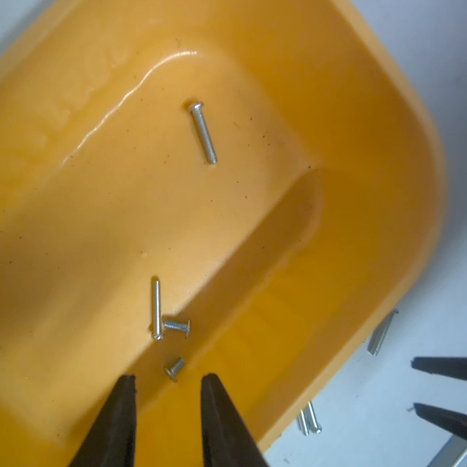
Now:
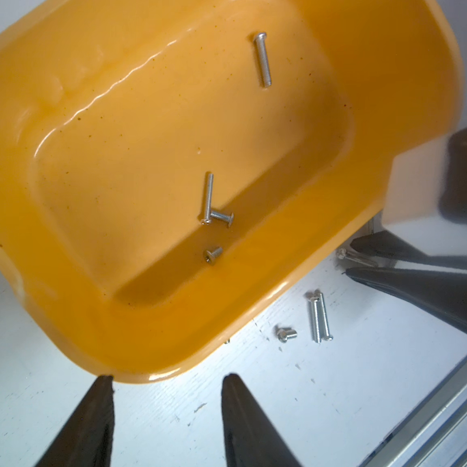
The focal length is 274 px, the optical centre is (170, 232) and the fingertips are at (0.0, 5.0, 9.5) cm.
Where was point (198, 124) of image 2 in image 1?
[137, 223]
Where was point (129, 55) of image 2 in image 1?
[40, 161]
